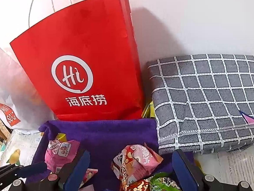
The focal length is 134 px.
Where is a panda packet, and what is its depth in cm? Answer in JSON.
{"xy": [134, 161], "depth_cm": 20.3}
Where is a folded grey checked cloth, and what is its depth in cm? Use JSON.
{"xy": [211, 102], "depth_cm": 23.9}
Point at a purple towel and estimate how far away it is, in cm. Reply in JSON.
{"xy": [107, 133], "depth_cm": 29.8}
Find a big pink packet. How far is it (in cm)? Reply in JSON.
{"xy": [59, 154], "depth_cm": 21.1}
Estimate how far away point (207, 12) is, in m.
0.20
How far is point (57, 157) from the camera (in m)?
0.21
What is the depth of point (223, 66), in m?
0.26
